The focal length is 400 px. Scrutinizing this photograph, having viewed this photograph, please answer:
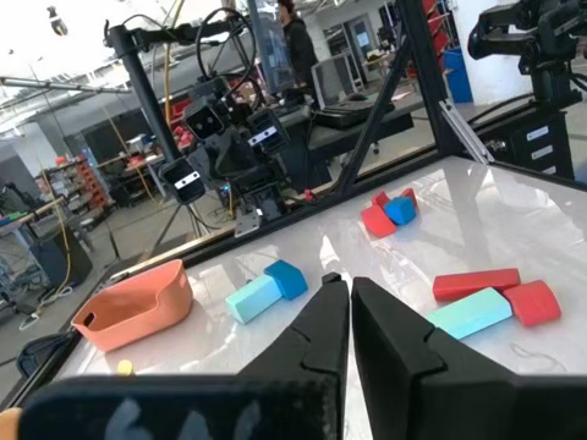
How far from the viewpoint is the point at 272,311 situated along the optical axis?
1.612 feet

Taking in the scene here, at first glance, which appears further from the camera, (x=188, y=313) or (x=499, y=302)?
(x=188, y=313)

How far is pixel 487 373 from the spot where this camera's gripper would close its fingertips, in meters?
0.055

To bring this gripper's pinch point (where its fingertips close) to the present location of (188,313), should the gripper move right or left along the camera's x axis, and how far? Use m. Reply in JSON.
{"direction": "left", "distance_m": 0.162}

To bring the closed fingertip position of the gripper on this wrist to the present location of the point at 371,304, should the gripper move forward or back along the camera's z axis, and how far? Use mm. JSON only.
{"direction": "back", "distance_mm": 24}

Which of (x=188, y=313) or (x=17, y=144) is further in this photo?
(x=17, y=144)

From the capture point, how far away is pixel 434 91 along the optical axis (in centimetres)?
70.2

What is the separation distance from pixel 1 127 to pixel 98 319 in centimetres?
399.0

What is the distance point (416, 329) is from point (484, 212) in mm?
474

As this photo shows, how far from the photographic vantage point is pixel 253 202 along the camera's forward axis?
2.379ft

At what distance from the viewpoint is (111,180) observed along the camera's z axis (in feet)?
13.111

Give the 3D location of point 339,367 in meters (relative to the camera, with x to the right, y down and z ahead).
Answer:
(0.007, 0.022, 0.060)

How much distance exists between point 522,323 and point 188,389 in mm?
354

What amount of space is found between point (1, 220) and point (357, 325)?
4.198 m

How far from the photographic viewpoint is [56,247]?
3341 millimetres

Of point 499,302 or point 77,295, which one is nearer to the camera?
point 499,302

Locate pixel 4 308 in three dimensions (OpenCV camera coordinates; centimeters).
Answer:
(-215.3, 66.2, 303.7)

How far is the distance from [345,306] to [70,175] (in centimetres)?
429.6

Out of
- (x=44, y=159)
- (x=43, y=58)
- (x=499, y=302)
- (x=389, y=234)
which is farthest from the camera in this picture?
(x=44, y=159)

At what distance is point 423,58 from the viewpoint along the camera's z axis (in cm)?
68.4

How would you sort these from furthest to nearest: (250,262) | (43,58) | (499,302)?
1. (43,58)
2. (250,262)
3. (499,302)

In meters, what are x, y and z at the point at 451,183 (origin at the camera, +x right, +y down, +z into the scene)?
(0.242, -0.055, 0.591)

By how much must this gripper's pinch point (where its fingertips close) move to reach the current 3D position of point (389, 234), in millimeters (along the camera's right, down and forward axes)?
(117, -1, 432)

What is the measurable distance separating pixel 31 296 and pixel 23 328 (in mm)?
578

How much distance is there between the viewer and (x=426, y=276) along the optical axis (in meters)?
0.425

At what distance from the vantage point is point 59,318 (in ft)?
8.264

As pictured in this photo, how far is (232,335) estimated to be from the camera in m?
0.479
